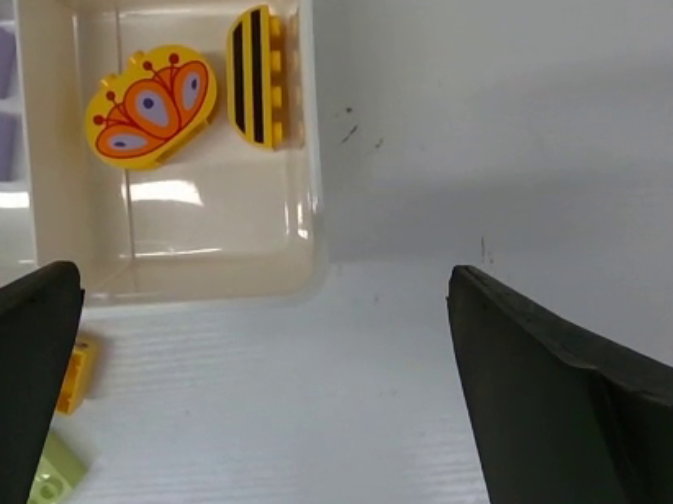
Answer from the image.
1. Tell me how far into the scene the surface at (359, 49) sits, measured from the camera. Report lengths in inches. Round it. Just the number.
12
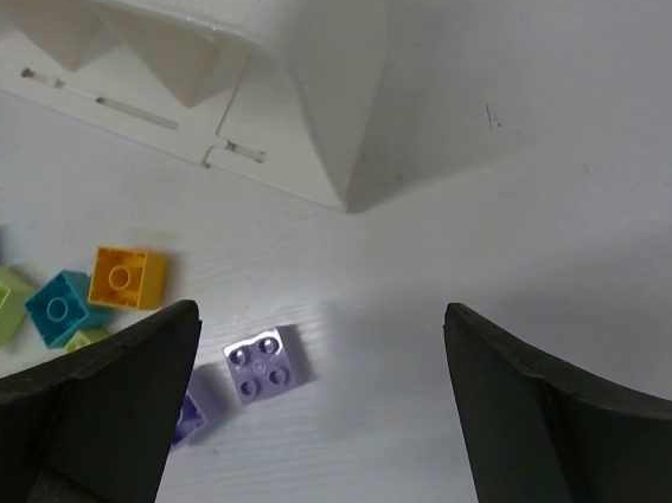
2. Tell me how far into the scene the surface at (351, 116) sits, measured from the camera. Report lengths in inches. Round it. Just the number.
8
